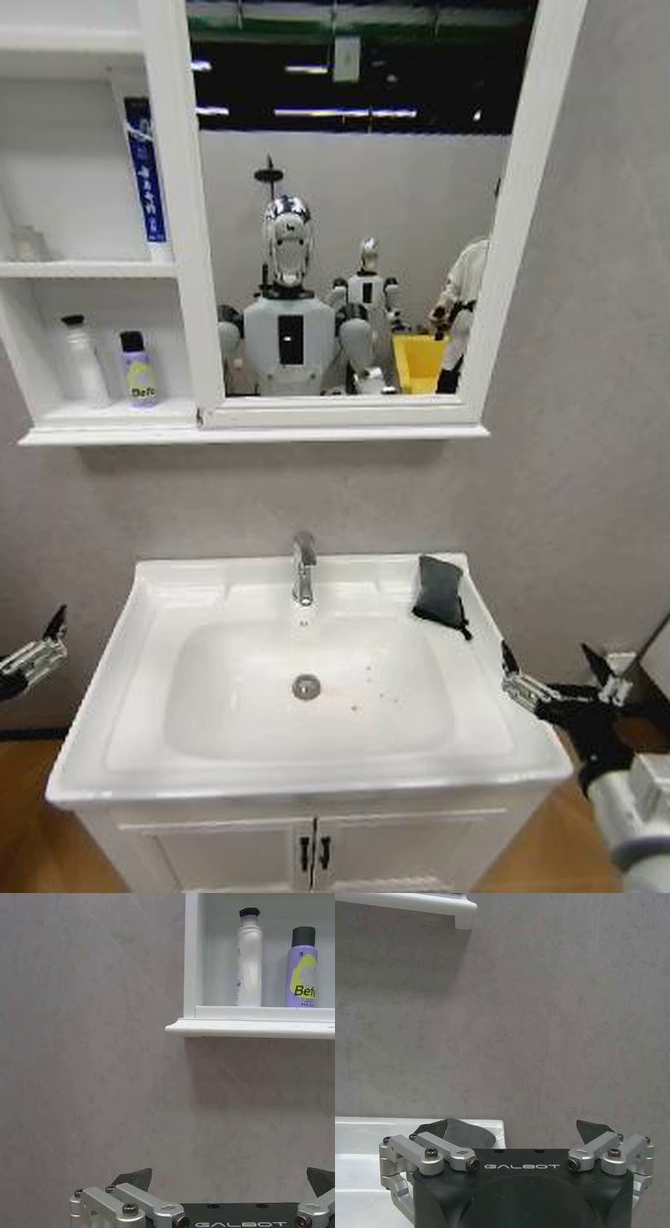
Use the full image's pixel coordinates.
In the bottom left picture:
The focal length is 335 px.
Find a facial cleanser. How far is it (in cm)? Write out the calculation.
Pixel: (249, 956)
Edge pixels: (238, 960), (261, 960)
Apparent size = 261 − 238 = 23 px
Actual size ≈ 3.5 cm
Distance from the camera = focal length × actual size ÷ apparent size = 335 × 3.5 ÷ 23 = 51.0 cm
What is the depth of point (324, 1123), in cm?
56.9
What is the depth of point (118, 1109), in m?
0.618
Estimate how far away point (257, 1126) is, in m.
0.586
